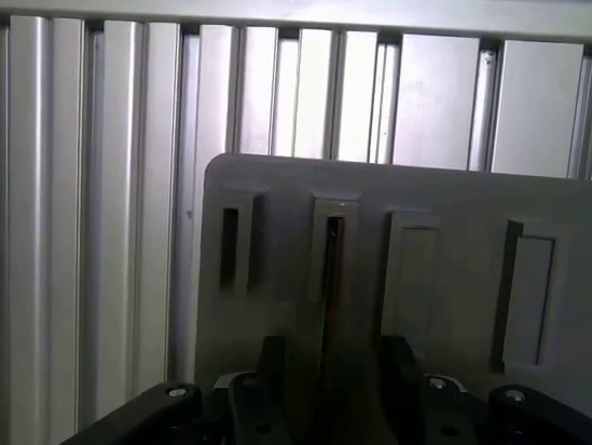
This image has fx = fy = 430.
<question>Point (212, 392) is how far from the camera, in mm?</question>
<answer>Somewhere near 115 millimetres.</answer>
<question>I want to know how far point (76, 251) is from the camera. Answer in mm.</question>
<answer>Depth: 181 millimetres.</answer>
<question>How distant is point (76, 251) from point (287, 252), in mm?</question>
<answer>~92 millimetres</answer>
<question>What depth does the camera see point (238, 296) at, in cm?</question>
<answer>Depth: 17.0 centimetres.</answer>
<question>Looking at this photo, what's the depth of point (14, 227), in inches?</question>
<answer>Roughly 7.2 inches.</answer>
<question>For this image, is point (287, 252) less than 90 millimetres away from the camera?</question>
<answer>Nope.</answer>
